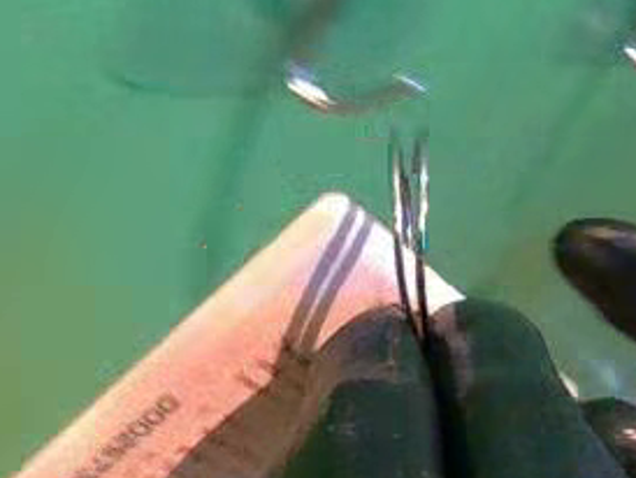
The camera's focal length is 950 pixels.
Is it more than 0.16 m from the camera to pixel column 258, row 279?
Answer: no
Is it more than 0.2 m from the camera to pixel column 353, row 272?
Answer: no
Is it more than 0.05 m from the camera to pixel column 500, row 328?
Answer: yes
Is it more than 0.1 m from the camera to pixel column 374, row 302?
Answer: yes
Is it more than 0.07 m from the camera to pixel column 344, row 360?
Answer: yes
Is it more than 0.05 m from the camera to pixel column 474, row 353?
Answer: yes
